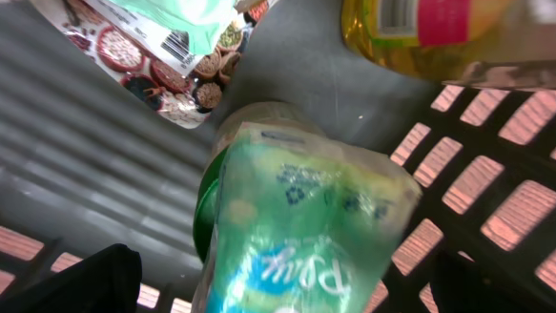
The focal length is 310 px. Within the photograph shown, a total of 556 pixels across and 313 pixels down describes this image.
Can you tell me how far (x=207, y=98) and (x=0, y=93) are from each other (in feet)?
0.358

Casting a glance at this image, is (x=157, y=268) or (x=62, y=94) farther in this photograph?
(x=157, y=268)

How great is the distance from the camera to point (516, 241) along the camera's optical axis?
10.7 centimetres

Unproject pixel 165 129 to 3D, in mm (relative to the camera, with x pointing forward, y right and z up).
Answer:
(180, -65, 16)

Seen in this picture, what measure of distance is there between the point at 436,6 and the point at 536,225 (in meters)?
0.081

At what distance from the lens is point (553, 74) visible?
6.8 centimetres

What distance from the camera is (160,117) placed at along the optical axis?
0.177 metres

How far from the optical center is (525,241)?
0.105m

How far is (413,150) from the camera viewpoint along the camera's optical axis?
0.167 metres

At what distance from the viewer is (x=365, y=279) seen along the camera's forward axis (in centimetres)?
8.8

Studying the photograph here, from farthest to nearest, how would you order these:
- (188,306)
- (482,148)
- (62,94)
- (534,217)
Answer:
(188,306) → (62,94) → (482,148) → (534,217)

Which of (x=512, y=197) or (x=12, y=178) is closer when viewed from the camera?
(x=512, y=197)

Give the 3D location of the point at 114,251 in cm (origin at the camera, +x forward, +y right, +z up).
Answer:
(8.9, -4.7, -2.7)

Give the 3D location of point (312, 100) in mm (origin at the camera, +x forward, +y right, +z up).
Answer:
(183, 20, 33)

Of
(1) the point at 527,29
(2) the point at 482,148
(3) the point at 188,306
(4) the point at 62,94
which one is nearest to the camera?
(1) the point at 527,29

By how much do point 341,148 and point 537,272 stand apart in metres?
0.077

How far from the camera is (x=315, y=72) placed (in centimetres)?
17.7

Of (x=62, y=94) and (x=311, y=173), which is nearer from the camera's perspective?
(x=311, y=173)

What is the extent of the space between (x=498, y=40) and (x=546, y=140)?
0.068 meters

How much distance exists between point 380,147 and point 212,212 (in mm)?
123

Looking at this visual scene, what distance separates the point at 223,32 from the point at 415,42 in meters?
0.083

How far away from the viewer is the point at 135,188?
0.624 ft

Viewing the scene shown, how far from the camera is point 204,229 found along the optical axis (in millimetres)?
108
